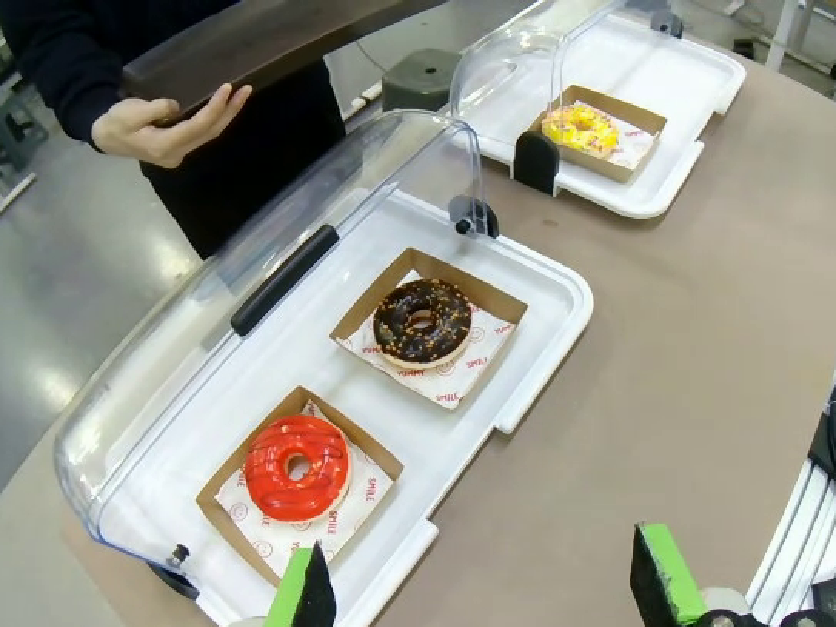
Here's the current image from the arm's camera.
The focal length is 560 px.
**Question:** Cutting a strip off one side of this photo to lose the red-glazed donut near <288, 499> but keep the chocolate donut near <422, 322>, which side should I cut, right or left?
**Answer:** left

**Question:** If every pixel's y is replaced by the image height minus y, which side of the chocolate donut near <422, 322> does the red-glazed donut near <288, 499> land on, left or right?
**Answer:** left

